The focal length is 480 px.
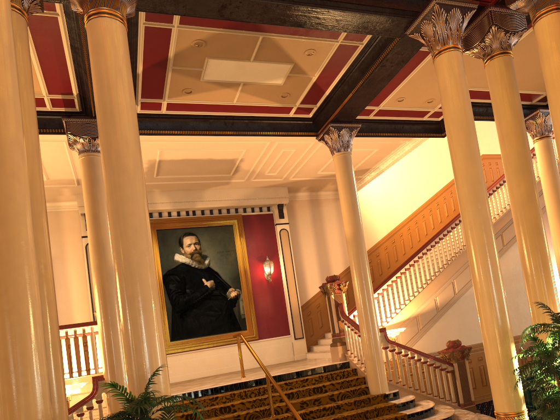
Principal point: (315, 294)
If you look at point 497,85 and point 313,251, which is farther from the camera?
point 313,251

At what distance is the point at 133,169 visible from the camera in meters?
4.26

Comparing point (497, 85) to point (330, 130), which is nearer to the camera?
point (497, 85)

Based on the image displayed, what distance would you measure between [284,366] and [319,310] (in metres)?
2.93

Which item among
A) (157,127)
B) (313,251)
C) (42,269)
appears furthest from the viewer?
(313,251)

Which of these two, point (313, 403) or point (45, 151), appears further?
point (45, 151)

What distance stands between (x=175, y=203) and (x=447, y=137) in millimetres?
8052

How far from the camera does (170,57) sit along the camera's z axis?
6.42m

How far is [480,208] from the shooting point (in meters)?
5.66

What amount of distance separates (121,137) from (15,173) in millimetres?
1230

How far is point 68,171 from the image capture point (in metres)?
9.87

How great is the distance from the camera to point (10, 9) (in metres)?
3.41

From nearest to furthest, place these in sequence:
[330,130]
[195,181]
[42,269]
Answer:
[42,269]
[330,130]
[195,181]

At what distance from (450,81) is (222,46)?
3078 mm

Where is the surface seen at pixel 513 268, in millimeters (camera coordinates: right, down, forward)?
(4838, -653, 11736)

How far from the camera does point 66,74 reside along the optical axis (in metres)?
6.48

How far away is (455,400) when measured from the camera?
9.09 m

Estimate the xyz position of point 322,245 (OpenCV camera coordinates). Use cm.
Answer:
(14, -145, 1407)

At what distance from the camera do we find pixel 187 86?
7.23 meters

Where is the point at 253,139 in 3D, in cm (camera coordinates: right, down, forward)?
(-136, -319, 979)

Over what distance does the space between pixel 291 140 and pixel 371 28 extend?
4297 millimetres

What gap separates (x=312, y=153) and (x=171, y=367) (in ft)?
20.3

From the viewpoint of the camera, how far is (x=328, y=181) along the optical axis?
43.9 ft
